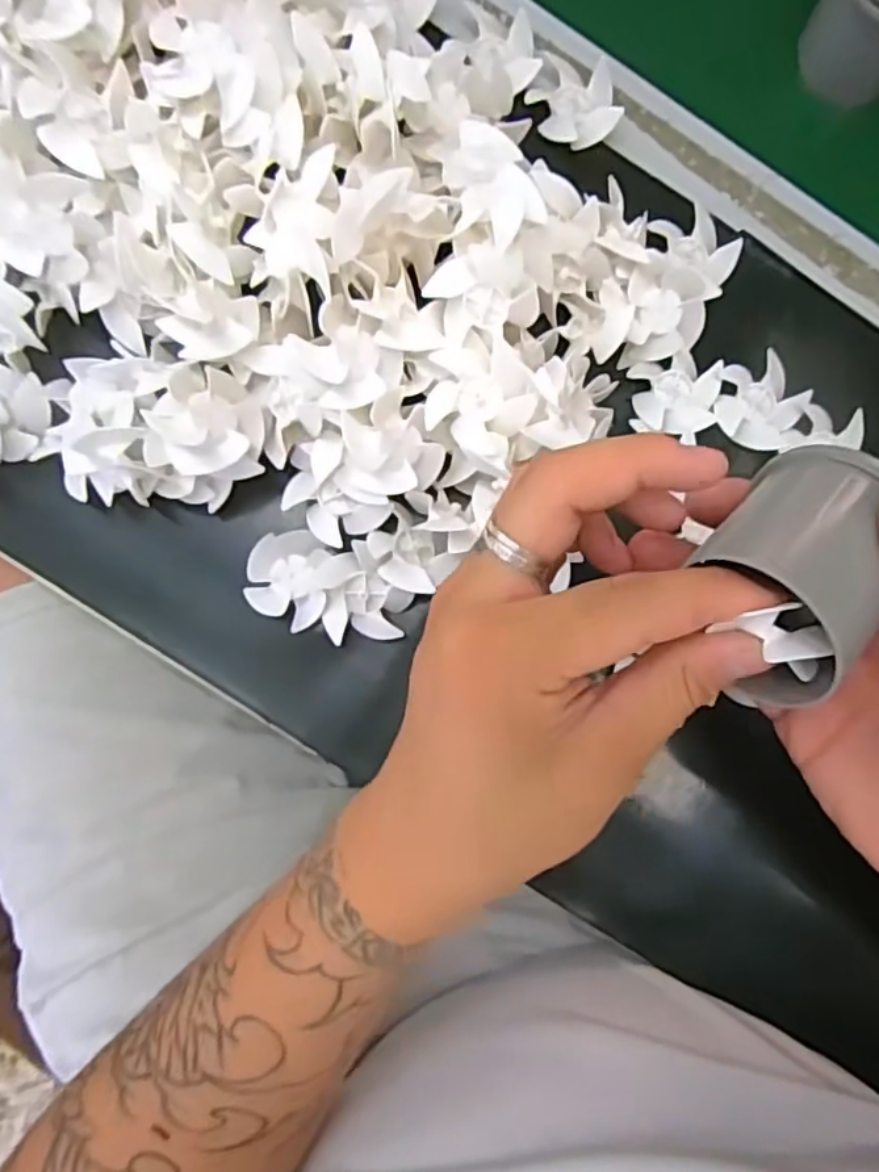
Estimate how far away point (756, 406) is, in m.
0.330
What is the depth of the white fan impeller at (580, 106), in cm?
33.9
